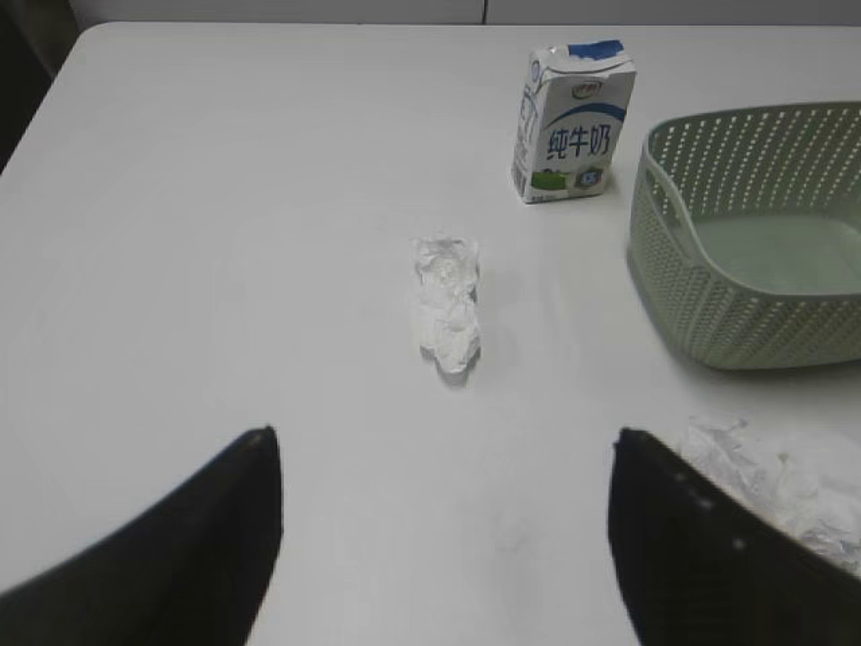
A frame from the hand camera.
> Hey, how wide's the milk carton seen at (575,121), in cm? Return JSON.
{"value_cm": 7.1}
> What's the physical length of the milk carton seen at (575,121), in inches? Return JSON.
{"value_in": 4.3}
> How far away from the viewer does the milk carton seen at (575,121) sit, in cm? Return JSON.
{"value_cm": 44.7}
